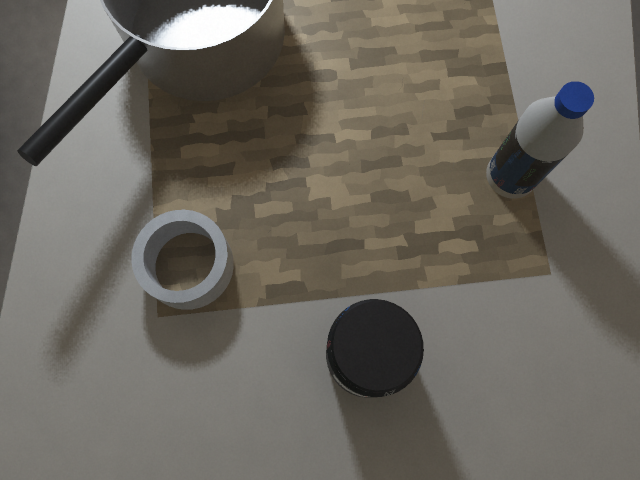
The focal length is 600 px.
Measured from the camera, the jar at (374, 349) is 0.537 meters away.
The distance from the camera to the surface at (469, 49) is 0.752 meters.
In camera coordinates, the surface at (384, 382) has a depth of 0.529 meters.
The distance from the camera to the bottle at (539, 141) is 0.570 meters.
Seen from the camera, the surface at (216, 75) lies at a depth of 0.680 meters.
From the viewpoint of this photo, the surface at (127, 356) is 0.655 meters away.
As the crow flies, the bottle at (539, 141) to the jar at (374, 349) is 0.251 meters.
